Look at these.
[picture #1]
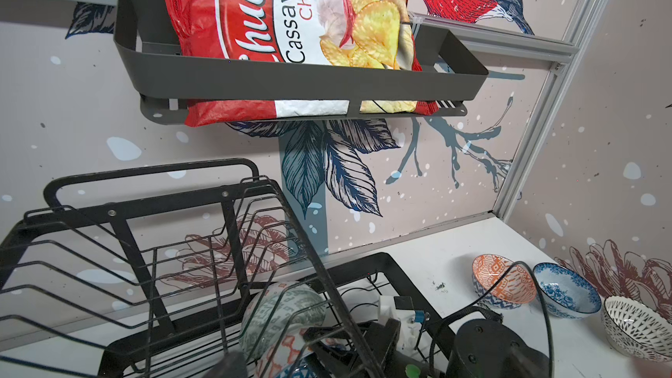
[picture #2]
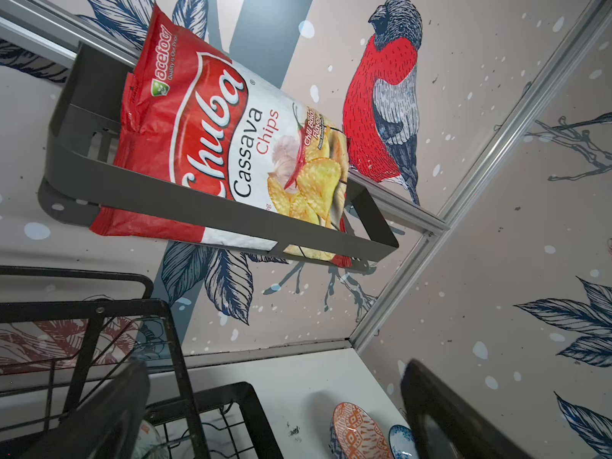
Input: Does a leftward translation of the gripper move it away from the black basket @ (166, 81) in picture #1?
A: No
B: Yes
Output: A
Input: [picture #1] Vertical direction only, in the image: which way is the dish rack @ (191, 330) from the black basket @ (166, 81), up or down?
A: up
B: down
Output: B
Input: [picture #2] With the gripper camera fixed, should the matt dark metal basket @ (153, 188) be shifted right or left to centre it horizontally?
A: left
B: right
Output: B
